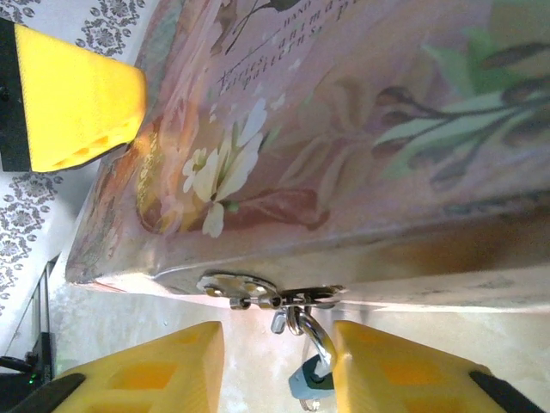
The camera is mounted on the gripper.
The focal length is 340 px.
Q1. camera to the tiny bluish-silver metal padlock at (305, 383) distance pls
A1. 9.3 cm

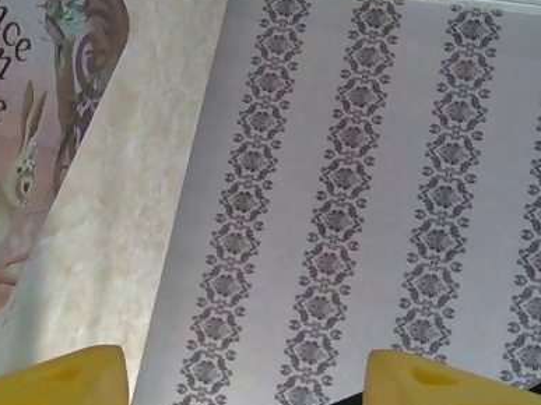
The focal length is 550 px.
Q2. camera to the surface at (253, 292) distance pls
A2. 76.2 cm

